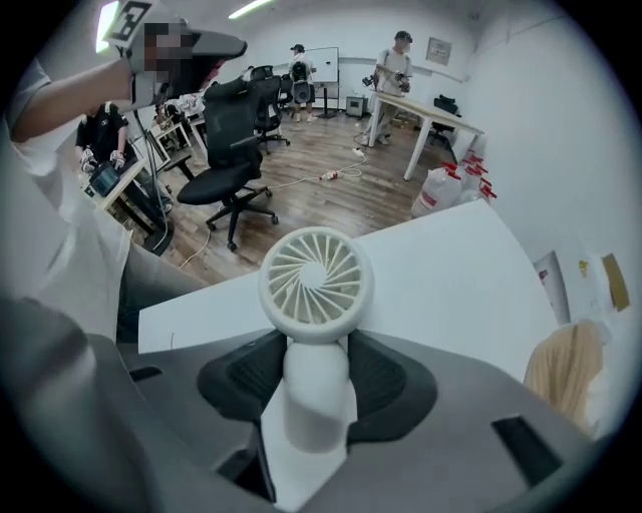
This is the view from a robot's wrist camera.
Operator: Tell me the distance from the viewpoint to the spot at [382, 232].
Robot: 164mm
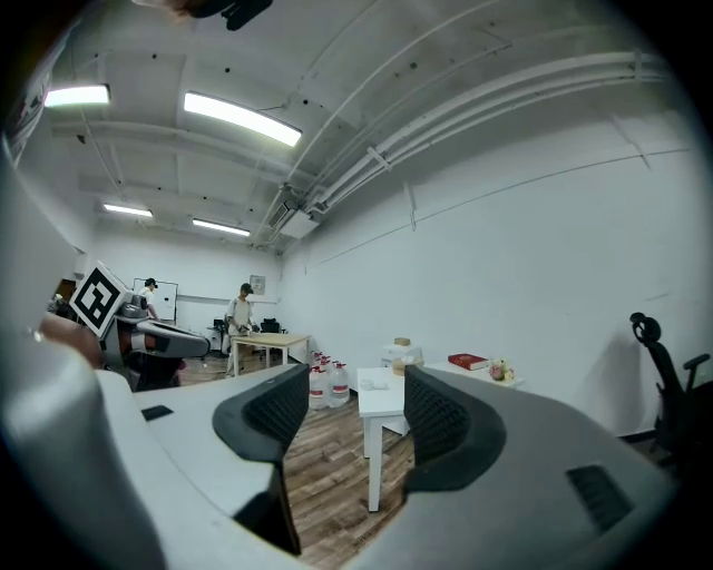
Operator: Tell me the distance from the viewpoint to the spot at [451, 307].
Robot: 1388mm
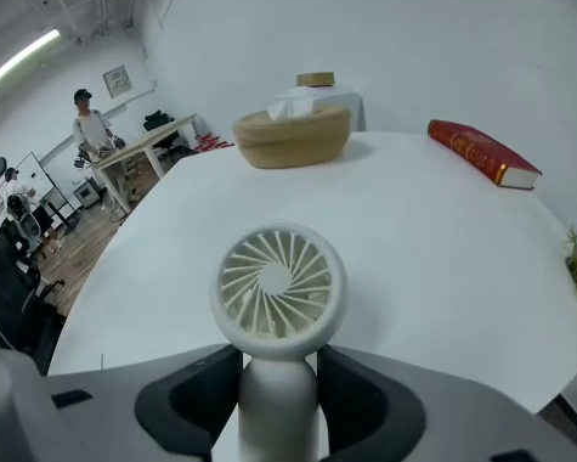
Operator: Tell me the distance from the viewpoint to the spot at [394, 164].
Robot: 319mm
